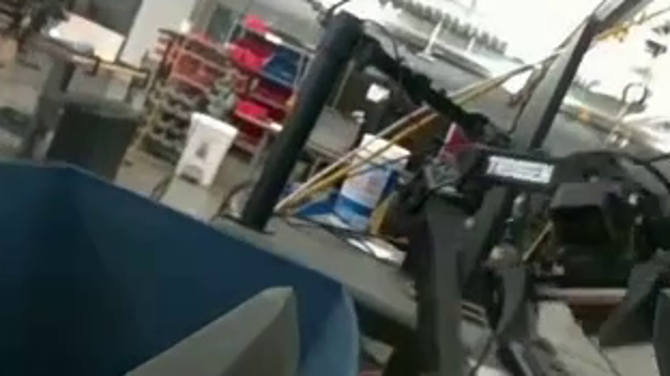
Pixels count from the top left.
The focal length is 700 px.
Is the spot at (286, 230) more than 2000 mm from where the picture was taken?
No
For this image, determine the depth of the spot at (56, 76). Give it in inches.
I'd estimate 181.8 in.
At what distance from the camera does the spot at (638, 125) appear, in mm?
That's 4380 mm.
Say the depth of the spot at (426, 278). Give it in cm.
I'd estimate 76.8 cm.
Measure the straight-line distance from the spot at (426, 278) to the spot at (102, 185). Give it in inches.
Estimated: 13.8 in.
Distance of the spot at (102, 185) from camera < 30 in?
Yes
